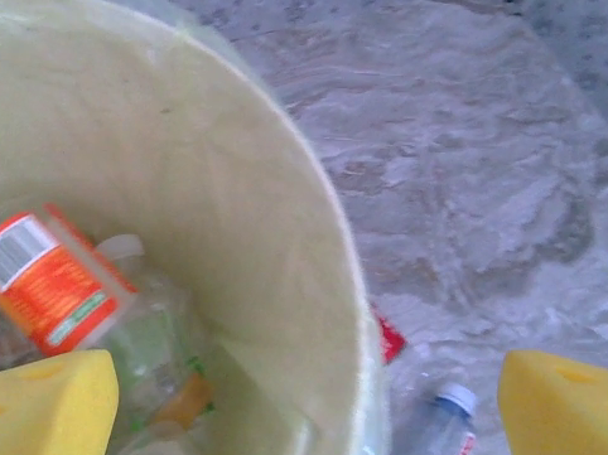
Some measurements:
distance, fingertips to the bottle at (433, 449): 37.1 cm
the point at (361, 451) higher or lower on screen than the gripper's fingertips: lower
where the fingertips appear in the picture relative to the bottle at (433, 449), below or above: above
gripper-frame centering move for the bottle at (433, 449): right 10.5 cm and down 29.2 cm
